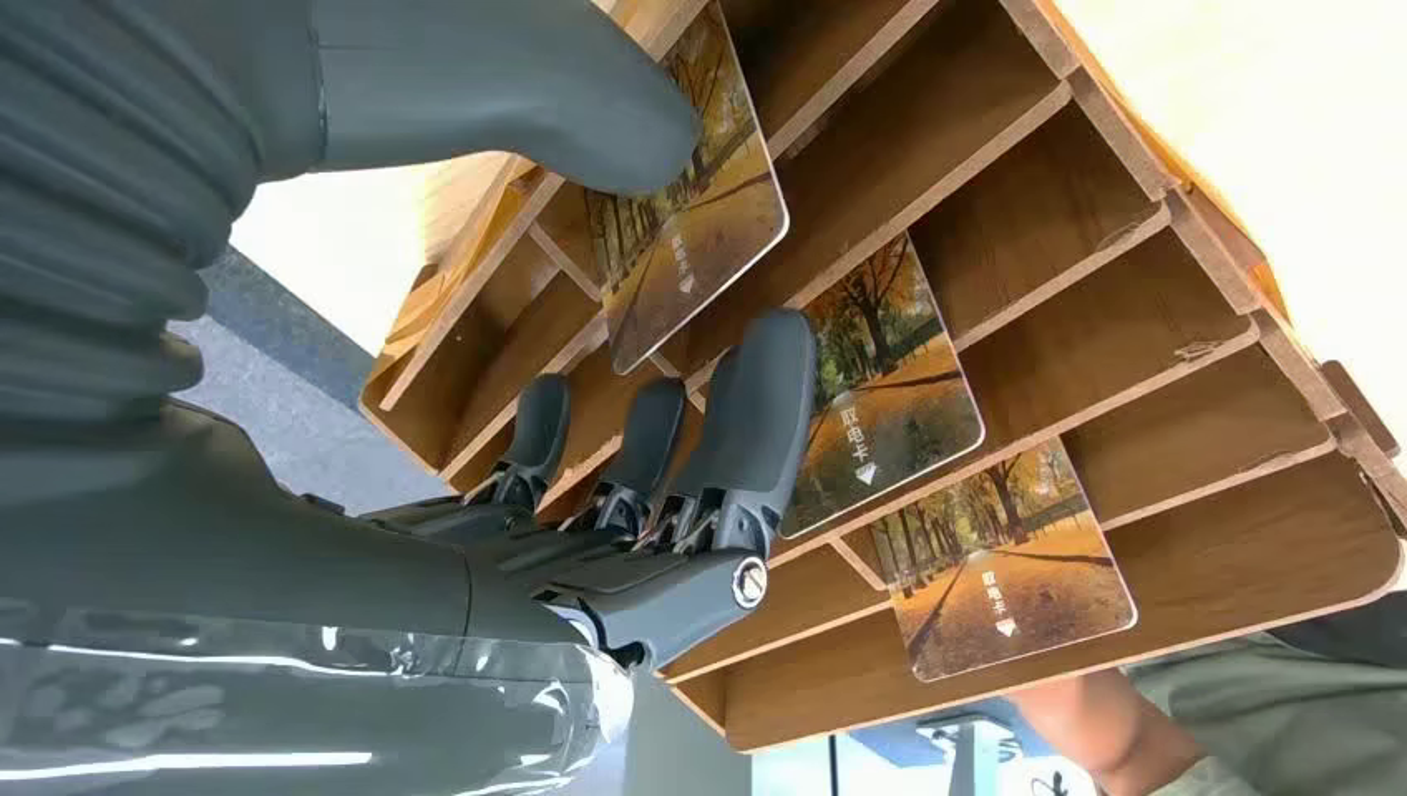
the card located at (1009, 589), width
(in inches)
2.0 inches.
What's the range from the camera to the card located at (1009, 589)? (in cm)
16.5 centimetres.
